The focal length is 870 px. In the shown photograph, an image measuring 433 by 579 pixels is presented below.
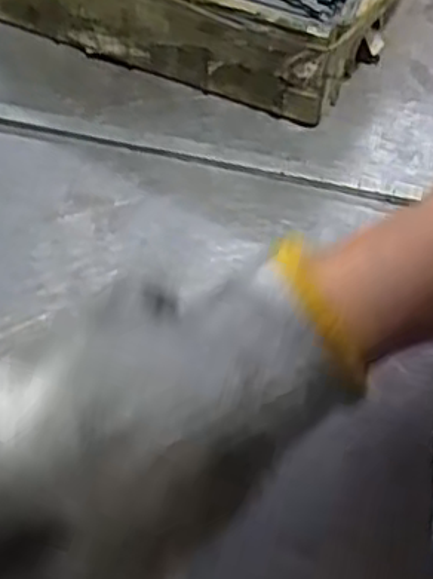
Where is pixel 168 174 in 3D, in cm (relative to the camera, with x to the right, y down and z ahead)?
(-2.5, -5.9, 44.8)

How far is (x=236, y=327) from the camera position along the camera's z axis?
24.2cm

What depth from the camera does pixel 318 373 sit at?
23.4 centimetres

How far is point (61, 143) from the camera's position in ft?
1.499

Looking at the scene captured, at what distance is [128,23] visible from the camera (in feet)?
1.493

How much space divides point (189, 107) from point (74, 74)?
73 millimetres

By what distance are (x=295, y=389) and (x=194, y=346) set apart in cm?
3.0

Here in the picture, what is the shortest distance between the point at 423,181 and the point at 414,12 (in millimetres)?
122

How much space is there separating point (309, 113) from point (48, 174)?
140mm

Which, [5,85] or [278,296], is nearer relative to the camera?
[278,296]

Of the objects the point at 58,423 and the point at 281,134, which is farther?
the point at 281,134

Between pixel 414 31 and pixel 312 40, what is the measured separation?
122 millimetres

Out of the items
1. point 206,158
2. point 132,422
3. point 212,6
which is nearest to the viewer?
point 132,422

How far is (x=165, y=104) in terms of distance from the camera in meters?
0.470

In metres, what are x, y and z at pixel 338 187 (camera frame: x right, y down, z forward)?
(0.062, -0.052, 0.439)

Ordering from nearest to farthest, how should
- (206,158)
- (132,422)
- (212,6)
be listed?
(132,422), (212,6), (206,158)

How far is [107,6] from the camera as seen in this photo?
1.476 ft

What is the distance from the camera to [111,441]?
23.2 cm

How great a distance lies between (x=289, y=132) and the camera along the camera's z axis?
46.1cm

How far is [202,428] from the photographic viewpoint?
230mm

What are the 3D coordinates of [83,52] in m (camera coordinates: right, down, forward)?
(-0.075, -0.134, 0.488)

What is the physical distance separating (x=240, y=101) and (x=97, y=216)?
10.3 cm

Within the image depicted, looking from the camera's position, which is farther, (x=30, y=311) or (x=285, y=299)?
(x=30, y=311)
